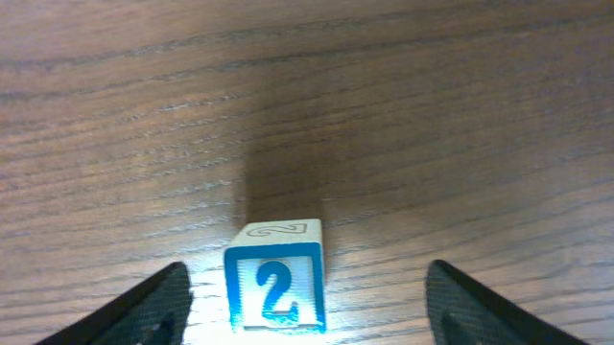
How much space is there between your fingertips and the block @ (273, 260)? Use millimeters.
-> 12 mm
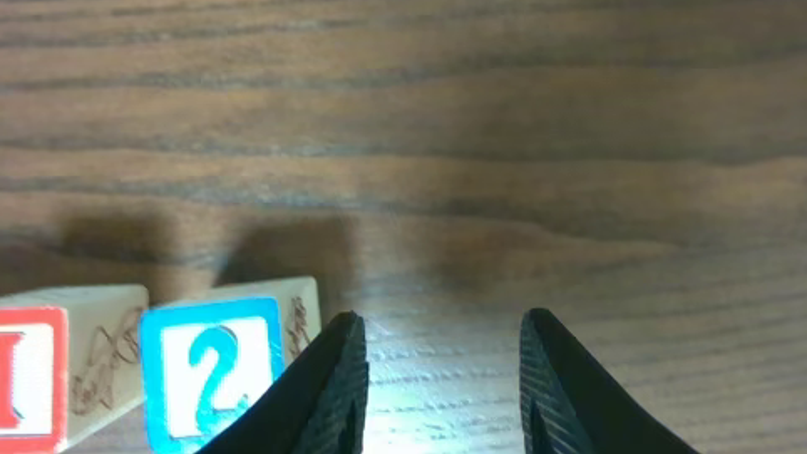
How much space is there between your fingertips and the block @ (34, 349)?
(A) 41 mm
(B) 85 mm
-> (B) 85 mm
